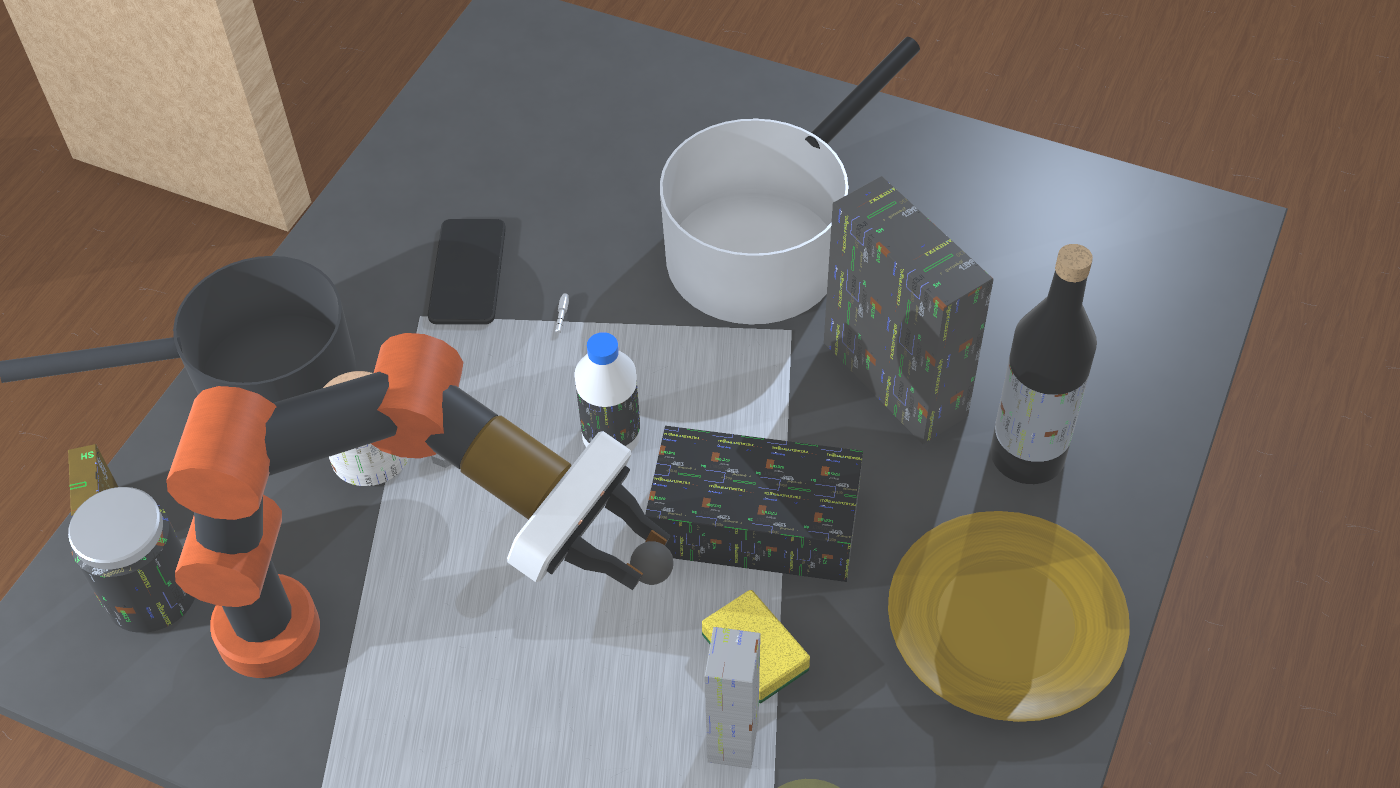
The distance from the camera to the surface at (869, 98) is 1.86 meters.
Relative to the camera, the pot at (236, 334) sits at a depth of 1.83 meters.
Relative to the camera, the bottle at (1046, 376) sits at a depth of 1.56 meters.
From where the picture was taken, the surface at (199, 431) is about 1.33 meters away.
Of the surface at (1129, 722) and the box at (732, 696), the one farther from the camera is the surface at (1129, 722).
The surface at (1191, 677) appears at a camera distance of 2.25 meters.
